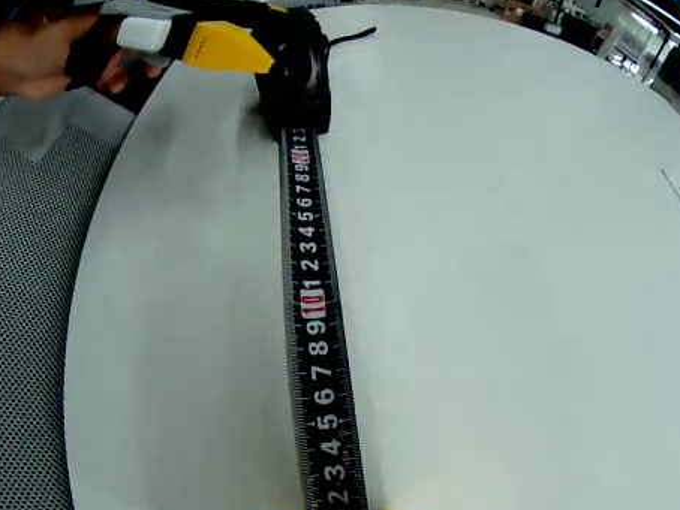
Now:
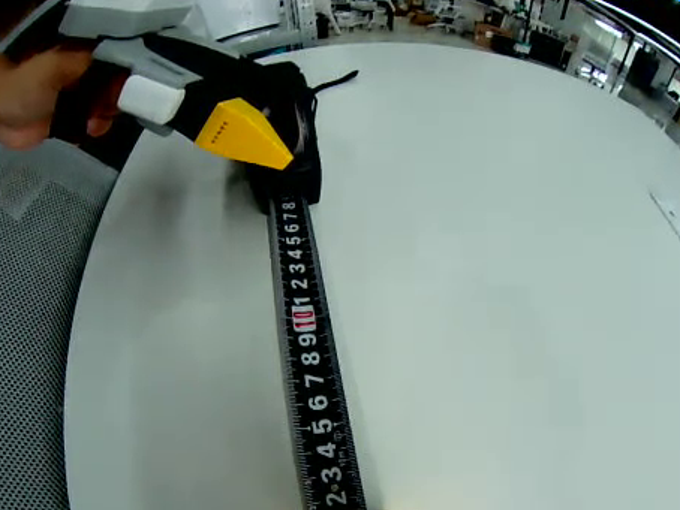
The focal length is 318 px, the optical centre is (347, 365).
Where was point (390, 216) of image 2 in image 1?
[397, 155]
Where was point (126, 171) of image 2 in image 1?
[143, 112]
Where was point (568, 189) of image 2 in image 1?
[579, 155]
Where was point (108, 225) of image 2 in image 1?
[123, 161]
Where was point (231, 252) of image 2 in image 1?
[241, 180]
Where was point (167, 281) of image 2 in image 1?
[177, 207]
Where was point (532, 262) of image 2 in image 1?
[535, 211]
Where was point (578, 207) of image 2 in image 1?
[587, 172]
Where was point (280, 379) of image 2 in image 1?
[278, 292]
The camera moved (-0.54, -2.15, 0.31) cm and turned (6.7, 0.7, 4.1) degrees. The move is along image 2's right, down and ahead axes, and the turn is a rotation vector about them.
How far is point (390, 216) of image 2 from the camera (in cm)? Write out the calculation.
Same point in image 1: (397, 155)
Lens distortion: too large to triangulate
Depth by eye ≈ 17.6 cm
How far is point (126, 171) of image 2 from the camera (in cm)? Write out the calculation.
Same point in image 1: (143, 112)
Lens distortion: too large to triangulate
Depth by eye ≈ 22.6 cm
